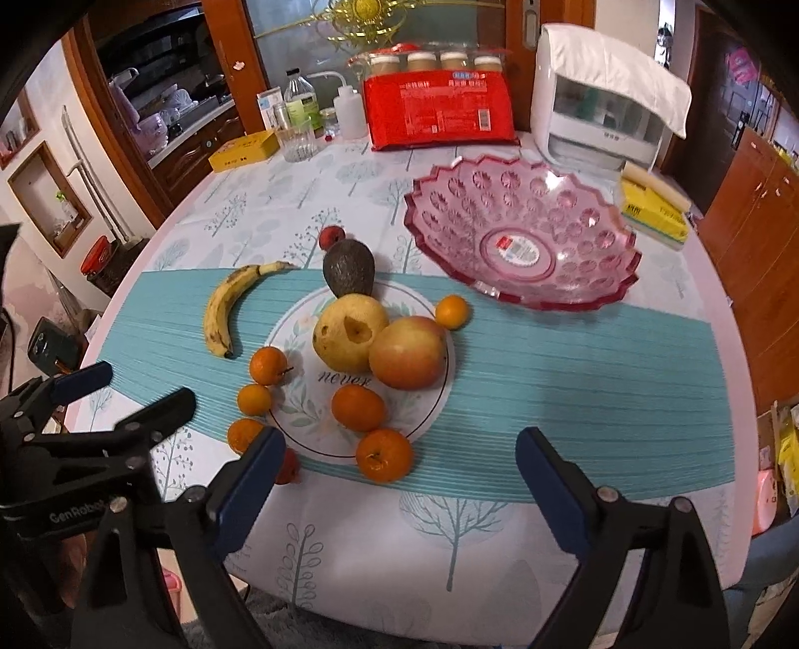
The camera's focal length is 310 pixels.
> Split the photo with one vertical cut so the pear and the banana land in different parts: is the pear in the left or right part?
Right.
> When adding a border on one side to centre the banana, which side gets the border, right or left?
Left.
